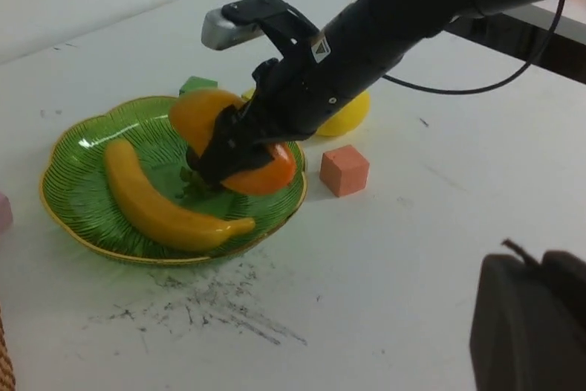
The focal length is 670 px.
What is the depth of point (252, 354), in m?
0.51
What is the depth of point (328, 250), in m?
0.60
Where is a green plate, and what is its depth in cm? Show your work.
Location: (78, 202)
Opposite edges: (55, 144), (277, 228)
Apparent span = sqrt((277 - 55)^2 + (228 - 144)^2) = 237 px
Actual span ≈ 22.8 cm
Depth = focal length * actual span / apparent span = 670 * 22.8 / 237 = 64.5 cm
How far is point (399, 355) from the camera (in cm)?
51.8
